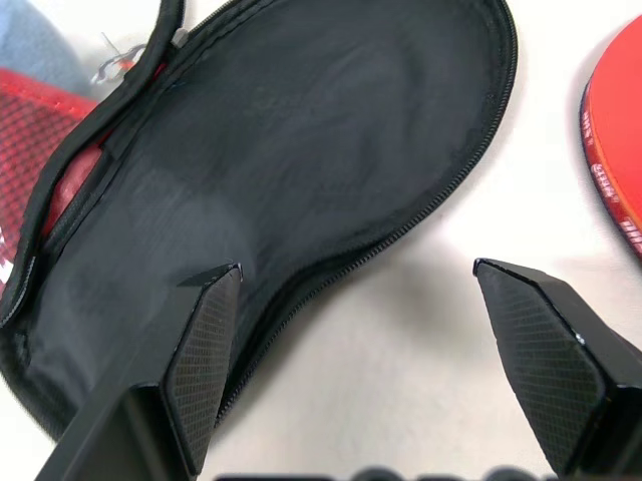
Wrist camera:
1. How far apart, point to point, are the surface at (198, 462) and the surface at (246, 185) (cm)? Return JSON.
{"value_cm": 13.1}
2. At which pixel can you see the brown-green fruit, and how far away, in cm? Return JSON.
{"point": null, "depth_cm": null}
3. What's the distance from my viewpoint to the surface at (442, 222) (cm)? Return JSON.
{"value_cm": 17.2}
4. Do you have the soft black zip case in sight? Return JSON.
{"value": true}
